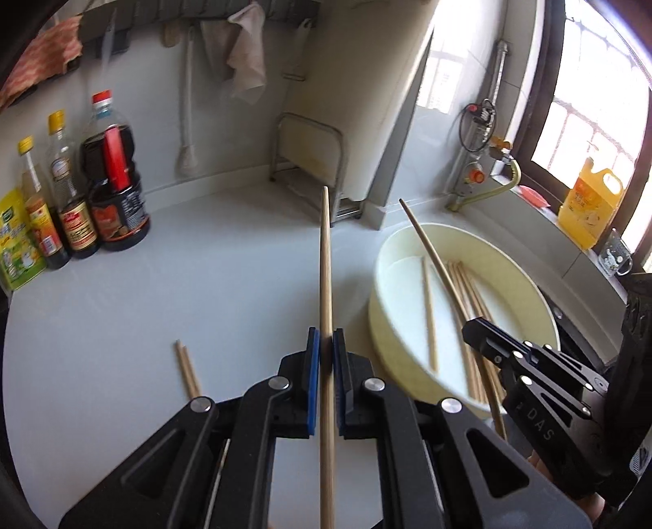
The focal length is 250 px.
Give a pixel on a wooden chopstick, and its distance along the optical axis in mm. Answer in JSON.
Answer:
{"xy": [325, 269], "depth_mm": 155}

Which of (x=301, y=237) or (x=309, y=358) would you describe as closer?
(x=309, y=358)

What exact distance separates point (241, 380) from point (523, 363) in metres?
0.24

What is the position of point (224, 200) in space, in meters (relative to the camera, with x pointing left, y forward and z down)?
(0.199, 0.452, -0.142)

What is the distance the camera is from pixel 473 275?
370 mm

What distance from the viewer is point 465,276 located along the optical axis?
1.172ft

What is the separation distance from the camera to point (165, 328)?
24.5cm

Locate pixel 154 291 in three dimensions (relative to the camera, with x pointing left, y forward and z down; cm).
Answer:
(22.9, 27.7, 2.5)

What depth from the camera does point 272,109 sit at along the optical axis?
0.43 meters

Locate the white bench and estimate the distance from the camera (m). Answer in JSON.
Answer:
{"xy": [171, 293], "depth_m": 0.282}

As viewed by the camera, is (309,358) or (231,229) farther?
(231,229)

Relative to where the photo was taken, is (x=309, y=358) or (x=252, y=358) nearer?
(x=309, y=358)

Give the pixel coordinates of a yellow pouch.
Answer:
[16,244]

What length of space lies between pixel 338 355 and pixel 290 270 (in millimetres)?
258

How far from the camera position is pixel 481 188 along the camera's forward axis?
0.54 meters

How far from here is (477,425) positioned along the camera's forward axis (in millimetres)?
52

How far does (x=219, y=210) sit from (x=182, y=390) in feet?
1.09

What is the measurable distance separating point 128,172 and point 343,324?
1.252 ft

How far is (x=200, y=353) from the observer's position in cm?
23.6

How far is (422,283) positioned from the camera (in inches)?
13.10
